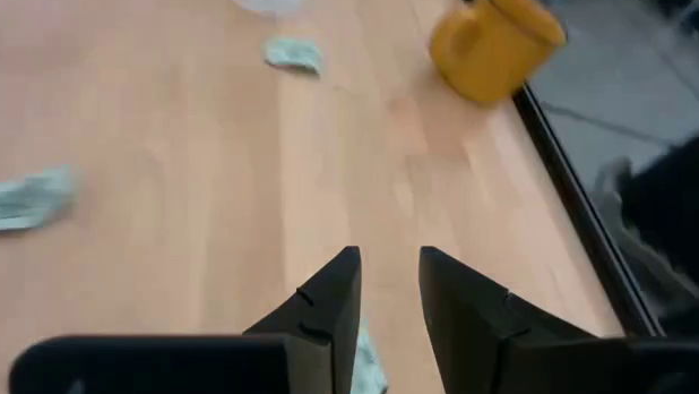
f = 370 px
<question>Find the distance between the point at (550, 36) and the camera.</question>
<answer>386 millimeters</answer>
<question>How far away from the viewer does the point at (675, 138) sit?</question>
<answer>3047 millimeters</answer>
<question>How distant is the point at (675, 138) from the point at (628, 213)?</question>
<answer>1883 millimeters</answer>
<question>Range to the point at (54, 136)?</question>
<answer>216 millimeters</answer>
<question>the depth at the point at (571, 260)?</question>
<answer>341 millimeters</answer>
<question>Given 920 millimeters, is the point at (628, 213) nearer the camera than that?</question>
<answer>no</answer>
